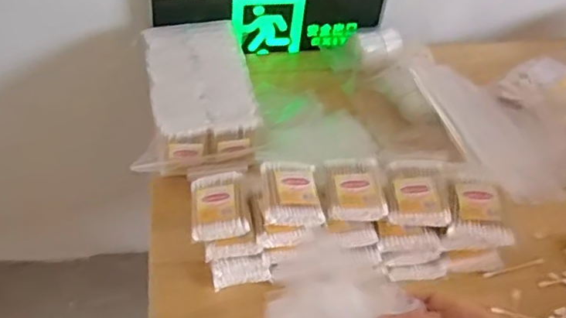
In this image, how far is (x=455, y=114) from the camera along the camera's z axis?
85.5 cm

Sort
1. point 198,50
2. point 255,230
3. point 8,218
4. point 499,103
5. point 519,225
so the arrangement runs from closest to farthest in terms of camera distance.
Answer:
1. point 255,230
2. point 519,225
3. point 198,50
4. point 499,103
5. point 8,218

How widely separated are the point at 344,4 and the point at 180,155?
34.6 cm

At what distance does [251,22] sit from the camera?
83.0 cm

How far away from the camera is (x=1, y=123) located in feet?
5.466

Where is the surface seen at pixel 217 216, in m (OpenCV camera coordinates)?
(-0.066, 0.057, 0.585)

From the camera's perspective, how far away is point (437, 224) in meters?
0.586

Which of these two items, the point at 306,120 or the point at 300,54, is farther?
the point at 300,54

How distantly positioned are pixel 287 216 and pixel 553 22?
57.2 centimetres

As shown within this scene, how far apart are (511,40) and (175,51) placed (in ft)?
1.730

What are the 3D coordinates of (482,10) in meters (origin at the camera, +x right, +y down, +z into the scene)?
(0.304, -0.229, 0.924)

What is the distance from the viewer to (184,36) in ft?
2.494

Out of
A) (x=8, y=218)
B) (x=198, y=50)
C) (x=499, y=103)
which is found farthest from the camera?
(x=8, y=218)

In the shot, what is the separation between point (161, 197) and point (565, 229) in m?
0.453

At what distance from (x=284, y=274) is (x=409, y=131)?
0.866ft

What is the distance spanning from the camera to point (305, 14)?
2.762 feet

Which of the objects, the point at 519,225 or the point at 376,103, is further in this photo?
the point at 376,103

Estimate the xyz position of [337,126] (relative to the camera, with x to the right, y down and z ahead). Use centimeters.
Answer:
(6.8, -4.2, 75.9)

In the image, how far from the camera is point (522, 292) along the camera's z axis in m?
0.629

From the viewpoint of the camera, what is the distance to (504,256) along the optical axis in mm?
650

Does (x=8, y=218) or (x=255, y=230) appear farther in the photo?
(x=8, y=218)

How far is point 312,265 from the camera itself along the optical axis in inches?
22.94

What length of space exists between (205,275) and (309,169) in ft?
0.506
